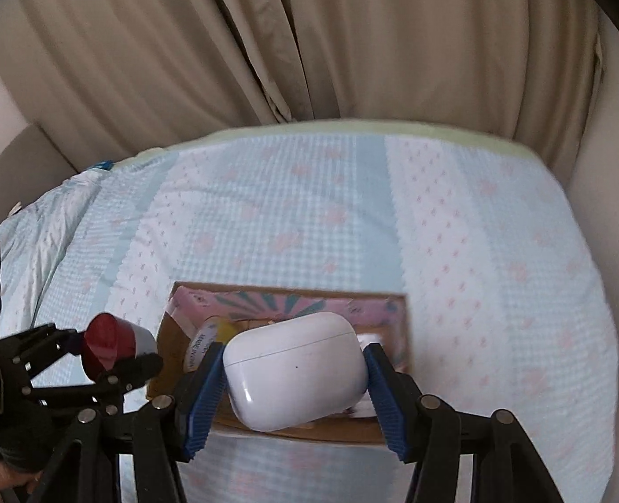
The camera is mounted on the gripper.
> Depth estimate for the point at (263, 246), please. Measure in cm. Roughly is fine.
Roughly 46 cm.
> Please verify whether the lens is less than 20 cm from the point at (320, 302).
no
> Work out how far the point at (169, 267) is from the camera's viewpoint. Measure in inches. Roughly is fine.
I'd say 18 in.
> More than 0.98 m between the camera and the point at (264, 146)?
no
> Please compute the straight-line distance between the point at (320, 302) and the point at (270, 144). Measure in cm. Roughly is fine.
Roughly 47 cm.
